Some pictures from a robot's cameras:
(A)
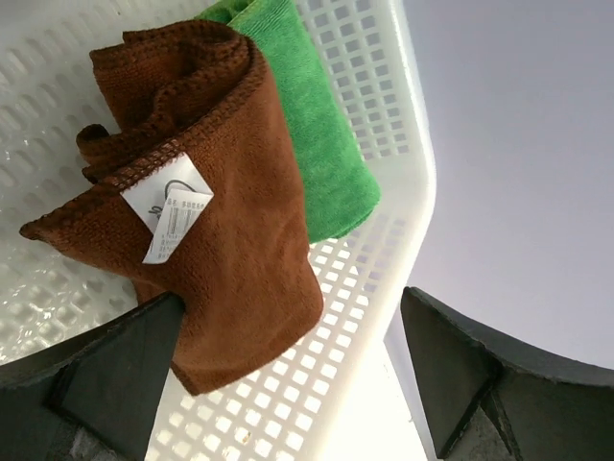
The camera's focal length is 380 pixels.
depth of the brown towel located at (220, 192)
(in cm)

13.2

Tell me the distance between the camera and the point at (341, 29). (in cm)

22.8

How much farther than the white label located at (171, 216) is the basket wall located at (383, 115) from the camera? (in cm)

14.3

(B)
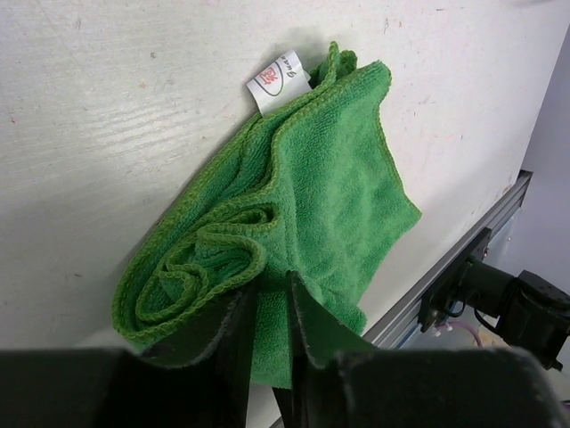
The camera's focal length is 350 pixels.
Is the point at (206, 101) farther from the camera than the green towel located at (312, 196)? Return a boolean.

false

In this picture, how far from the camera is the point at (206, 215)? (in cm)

13.8

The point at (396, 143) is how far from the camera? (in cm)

24.6

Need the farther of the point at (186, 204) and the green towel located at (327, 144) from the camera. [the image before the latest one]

green towel located at (327, 144)

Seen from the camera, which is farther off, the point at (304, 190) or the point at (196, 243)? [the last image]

point at (304, 190)

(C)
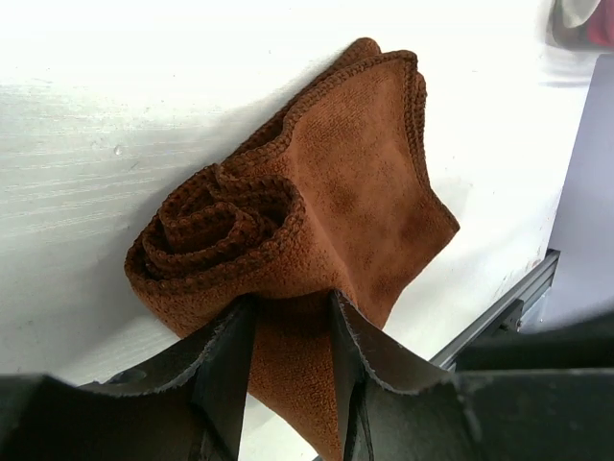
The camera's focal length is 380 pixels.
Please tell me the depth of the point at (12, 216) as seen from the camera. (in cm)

10.8

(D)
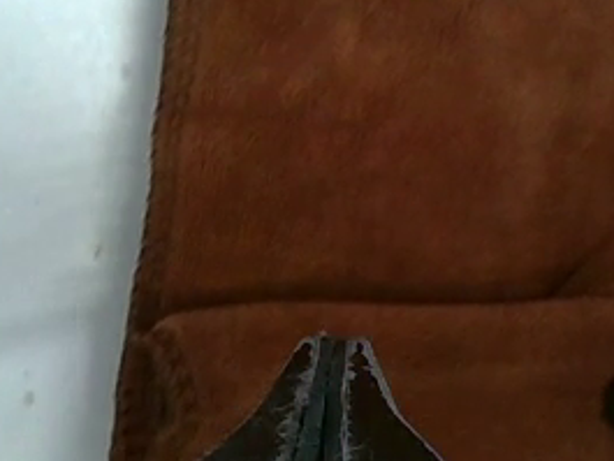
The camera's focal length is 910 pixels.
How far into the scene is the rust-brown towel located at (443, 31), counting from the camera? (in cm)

20.2

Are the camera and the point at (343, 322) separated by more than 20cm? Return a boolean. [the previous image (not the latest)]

false

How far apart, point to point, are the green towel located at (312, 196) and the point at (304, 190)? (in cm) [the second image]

0.6

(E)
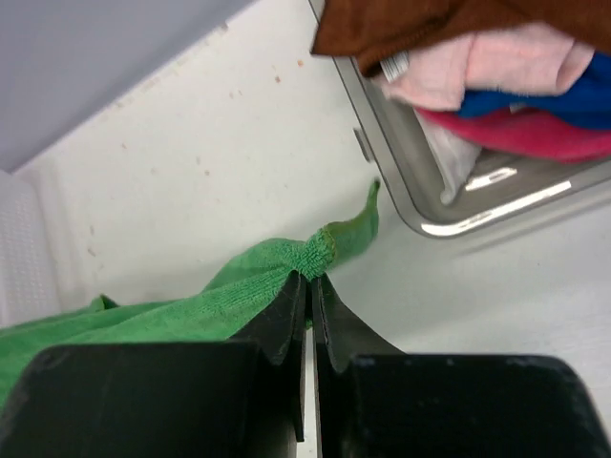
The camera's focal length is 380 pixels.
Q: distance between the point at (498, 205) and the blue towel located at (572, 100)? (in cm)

12.4

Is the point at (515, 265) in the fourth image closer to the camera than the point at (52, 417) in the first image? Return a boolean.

false

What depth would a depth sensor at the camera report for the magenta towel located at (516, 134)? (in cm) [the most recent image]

32.6

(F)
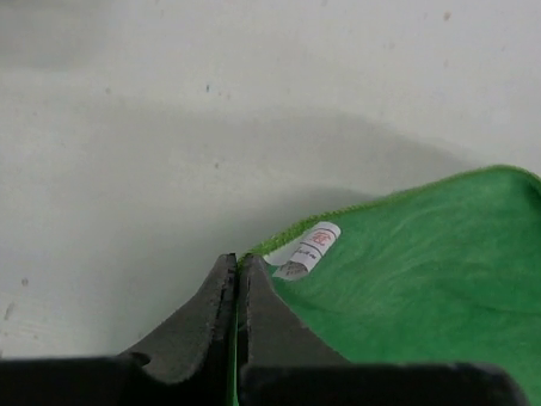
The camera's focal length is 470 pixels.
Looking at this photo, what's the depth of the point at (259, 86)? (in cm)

38.8

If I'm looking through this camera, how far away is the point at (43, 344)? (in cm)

33.6

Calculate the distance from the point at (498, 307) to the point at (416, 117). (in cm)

18.0

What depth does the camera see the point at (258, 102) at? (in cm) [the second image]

14.1

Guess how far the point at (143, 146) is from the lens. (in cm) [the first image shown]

11.5

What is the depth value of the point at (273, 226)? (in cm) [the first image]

16.9

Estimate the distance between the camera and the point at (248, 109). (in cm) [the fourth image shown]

19.4

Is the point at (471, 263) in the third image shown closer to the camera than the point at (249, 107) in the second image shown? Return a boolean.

false

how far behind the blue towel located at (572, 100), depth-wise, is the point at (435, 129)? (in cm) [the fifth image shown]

10.2

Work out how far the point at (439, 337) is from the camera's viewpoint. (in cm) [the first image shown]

11.0

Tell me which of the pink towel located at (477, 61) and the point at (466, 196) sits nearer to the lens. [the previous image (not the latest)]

pink towel located at (477, 61)

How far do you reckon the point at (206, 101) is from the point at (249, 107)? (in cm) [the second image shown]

2.1

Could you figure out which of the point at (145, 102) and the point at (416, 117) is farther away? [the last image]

point at (416, 117)

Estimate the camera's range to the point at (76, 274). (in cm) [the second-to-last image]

63.4

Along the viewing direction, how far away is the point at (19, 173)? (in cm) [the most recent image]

33.5

